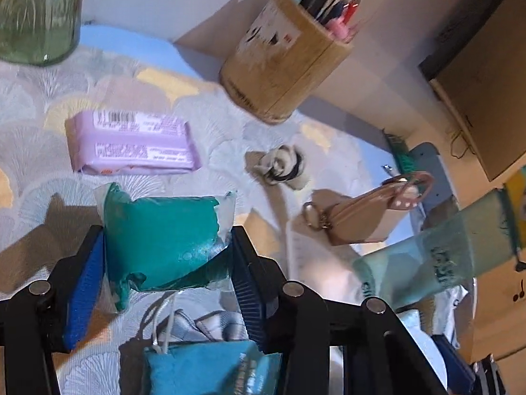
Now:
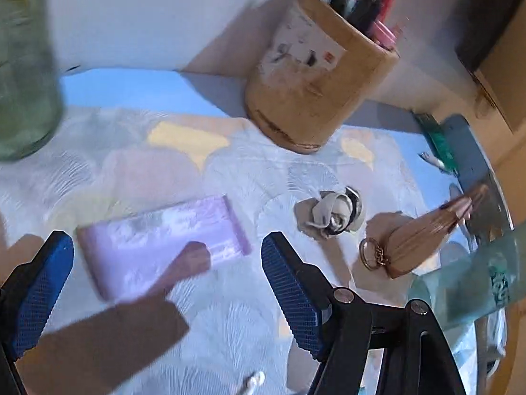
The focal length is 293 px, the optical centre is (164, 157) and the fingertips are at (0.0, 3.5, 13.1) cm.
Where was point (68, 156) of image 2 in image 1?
[72, 70]
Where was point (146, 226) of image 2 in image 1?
[121, 119]
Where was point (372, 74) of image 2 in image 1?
[322, 56]
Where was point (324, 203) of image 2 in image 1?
[270, 153]
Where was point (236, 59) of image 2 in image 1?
[221, 42]
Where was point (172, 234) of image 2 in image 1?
[140, 130]
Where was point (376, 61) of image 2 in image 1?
[326, 45]
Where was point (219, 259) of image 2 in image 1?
[173, 160]
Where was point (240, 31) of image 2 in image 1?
[227, 19]
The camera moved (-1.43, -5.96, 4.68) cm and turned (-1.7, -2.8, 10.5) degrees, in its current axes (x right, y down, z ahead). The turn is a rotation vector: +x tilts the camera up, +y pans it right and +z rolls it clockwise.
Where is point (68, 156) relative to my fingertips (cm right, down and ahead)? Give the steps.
Same point in image 1: (72, 70)
Lens distortion: small
Corrected for the turn = (72, 70) rotated by (1.7, 2.8, -10.5) degrees = (72, 79)
Disparity in y = 79 - 156 = -77 px
Pixels from centre = 79 - 157 = -78 px
Depth = (focal length * move down - pixels from centre * move ahead) / disparity = (293 * (-5.96) - (-78) * 4.68) / (-77) = (-1746.28 - (-365.04)) / (-77) = -1381.24 / (-77) = 17.9 cm
Right of the camera ~ -6.1 cm
Down from the camera ~ -0.1 cm
From the fingertips = (right, down, depth) - fingertips = (-6.1, -0.1, 17.9) - (0.0, 3.5, 13.1) = (-6.1, -3.6, 4.8) cm
Between the fingers? no
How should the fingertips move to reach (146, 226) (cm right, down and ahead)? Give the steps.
Same point in image 1: (121, 119)
Lens distortion: small
Corrected for the turn = (121, 119) rotated by (1.7, 2.8, -10.5) degrees = (128, 118)
Disparity in y = 118 - 226 = -108 px
Pixels from centre = 118 - 157 = -39 px
Depth = (focal length * move down - pixels from centre * move ahead) / disparity = (293 * (-5.96) - (-39) * 4.68) / (-108) = (-1746.28 - (-182.52)) / (-108) = -1563.76 / (-108) = 14.5 cm
Right of the camera = (x - centre x) * depth / focal length = (146 - 164) * 14.5 / 293 = -0.9 cm
Down from the camera = (y - centre y) * depth / focal length = (226 - 157) * 14.5 / 293 = 3.4 cm
From the fingertips = (right, down, depth) - fingertips = (-0.9, 3.4, 14.5) - (0.0, 3.5, 13.1) = (-0.9, -0.1, 1.4) cm
Between the fingers? maybe
